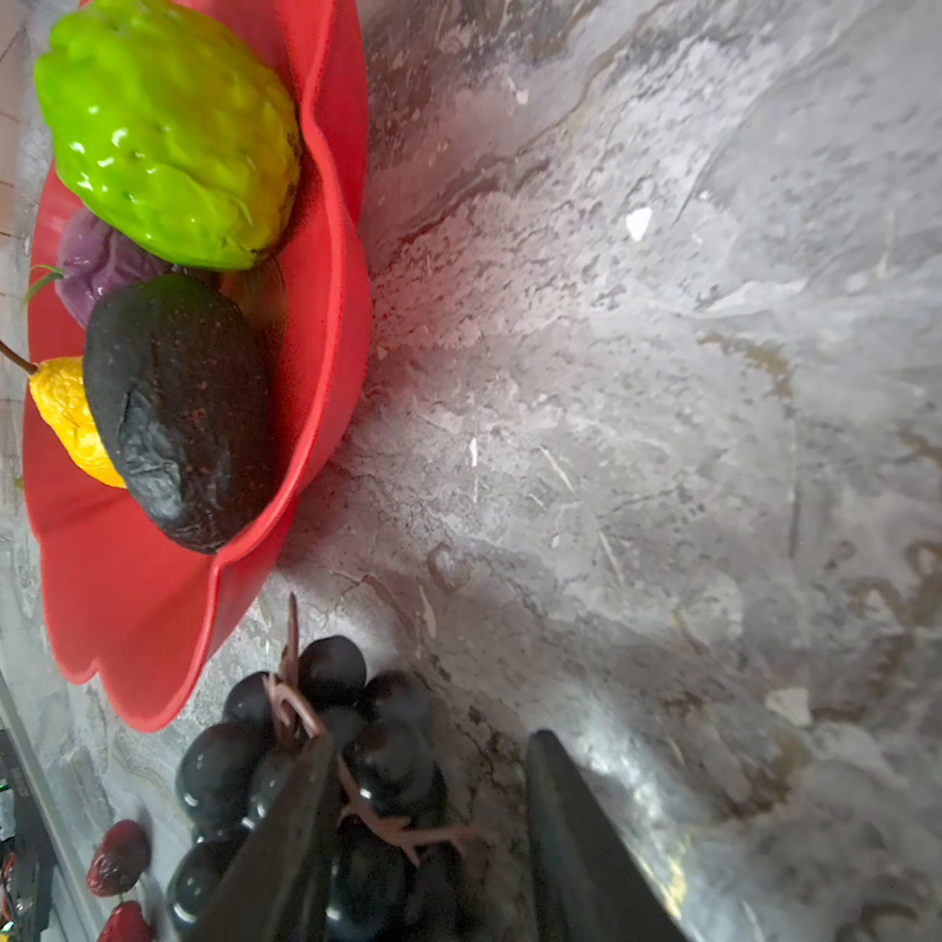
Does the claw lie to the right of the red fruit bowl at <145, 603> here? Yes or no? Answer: Yes.
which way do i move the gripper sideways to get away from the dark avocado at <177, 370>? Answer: Right.
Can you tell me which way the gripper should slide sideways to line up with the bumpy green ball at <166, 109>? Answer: Left.
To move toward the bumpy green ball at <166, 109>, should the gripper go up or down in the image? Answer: Up.
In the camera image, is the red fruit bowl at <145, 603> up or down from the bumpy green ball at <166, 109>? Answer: Down.
